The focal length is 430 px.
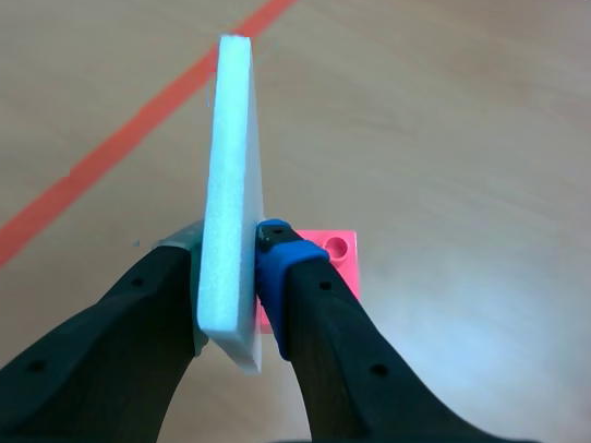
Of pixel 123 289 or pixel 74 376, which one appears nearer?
pixel 74 376

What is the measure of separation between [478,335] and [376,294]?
61 mm

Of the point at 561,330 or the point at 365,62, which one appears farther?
the point at 365,62

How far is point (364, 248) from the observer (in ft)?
0.871

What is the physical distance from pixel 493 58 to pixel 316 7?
16.6 centimetres

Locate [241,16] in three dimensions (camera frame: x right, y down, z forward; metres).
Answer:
(-0.049, -0.184, 0.383)

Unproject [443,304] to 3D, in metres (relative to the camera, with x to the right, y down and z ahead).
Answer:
(0.086, 0.049, 0.250)

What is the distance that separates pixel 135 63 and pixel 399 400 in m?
0.349

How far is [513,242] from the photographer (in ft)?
0.906

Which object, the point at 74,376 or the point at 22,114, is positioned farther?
the point at 22,114

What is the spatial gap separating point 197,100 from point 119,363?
27.6 cm

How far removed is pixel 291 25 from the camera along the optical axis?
1.250 ft

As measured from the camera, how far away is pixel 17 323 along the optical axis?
22.4 centimetres

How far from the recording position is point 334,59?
14.17 inches

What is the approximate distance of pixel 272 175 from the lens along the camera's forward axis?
11.44 inches

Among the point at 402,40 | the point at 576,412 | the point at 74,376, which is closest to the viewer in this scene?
the point at 74,376

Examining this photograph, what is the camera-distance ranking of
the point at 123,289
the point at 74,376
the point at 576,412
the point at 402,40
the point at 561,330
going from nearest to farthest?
1. the point at 74,376
2. the point at 123,289
3. the point at 576,412
4. the point at 561,330
5. the point at 402,40

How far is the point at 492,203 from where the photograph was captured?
0.292m

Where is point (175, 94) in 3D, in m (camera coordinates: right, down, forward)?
(-0.092, -0.097, 0.325)

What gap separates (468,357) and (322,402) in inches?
7.29

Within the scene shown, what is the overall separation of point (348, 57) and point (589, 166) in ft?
0.669

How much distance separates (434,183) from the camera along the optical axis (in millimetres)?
297

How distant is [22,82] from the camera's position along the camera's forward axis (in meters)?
0.320
